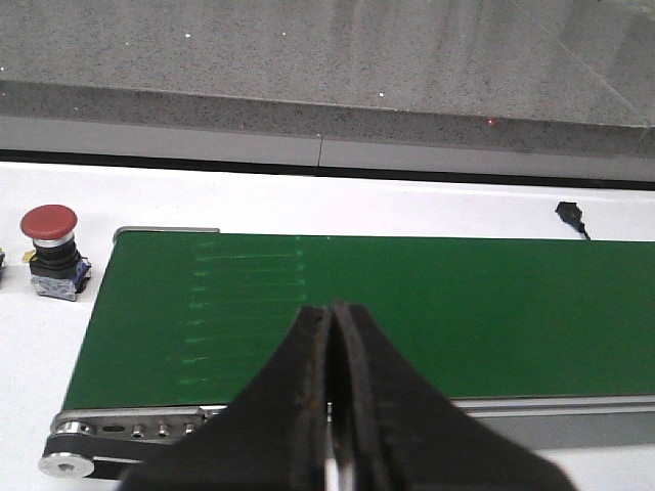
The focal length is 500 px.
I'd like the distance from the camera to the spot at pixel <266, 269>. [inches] 15.0 inches.
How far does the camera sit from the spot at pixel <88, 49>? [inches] 22.3 inches.
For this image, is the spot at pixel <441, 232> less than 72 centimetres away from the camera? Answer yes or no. Yes.
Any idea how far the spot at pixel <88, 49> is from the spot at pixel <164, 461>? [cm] 60.8 centimetres.
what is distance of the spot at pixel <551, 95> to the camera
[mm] 619 millimetres.
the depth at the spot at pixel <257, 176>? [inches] 23.1 inches.
